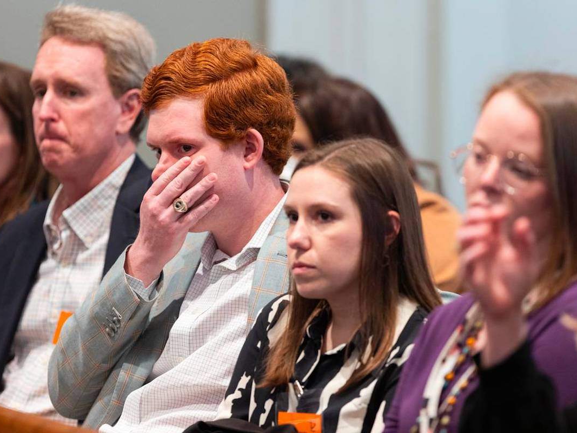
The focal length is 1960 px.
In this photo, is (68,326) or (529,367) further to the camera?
(68,326)

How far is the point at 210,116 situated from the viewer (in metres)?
4.85

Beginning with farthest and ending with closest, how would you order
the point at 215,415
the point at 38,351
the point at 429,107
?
the point at 429,107
the point at 38,351
the point at 215,415

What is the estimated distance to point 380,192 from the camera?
4046mm

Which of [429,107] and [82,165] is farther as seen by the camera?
[429,107]

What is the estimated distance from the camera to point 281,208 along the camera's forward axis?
5066 mm

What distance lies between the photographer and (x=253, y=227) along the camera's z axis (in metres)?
5.00

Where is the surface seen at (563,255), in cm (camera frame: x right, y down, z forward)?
(43, 6, 307)

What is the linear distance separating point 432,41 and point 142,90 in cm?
438

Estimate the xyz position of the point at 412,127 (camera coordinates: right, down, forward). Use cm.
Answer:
(60, -43, 947)

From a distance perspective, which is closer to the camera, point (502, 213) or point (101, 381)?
point (502, 213)

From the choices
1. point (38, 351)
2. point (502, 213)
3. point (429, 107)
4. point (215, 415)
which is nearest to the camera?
point (502, 213)

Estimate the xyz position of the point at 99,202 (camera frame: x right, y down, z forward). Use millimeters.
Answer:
(-618, -45, 6392)

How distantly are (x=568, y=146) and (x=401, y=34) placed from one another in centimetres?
651

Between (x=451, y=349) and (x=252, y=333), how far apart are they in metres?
1.12

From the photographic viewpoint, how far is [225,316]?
4789 mm

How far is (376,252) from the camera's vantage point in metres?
3.99

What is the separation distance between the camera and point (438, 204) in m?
7.45

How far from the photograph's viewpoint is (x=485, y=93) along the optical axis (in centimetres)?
343

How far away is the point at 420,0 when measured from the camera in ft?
30.6

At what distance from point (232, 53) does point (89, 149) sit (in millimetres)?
1585

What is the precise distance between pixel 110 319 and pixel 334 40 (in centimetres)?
505

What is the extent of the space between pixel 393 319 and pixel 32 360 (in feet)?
8.27
